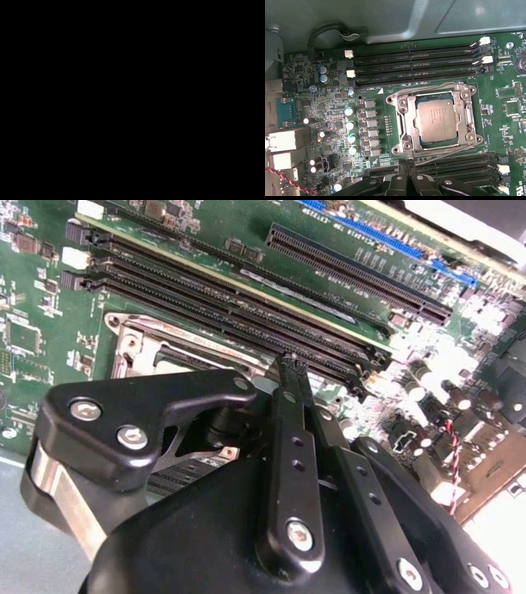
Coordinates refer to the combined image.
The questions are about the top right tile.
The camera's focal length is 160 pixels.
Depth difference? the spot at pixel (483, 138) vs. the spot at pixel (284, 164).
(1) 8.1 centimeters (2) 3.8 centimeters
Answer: 2
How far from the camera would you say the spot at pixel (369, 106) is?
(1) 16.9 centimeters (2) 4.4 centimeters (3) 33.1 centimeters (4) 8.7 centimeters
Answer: 1
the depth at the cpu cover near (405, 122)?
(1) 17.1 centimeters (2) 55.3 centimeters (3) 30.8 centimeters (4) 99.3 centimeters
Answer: 1
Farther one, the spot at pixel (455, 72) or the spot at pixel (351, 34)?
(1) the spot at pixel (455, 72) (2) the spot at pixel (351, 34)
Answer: 1
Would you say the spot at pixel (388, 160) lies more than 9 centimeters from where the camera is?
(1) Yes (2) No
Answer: 1
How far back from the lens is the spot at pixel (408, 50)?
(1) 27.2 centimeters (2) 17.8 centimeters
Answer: 2
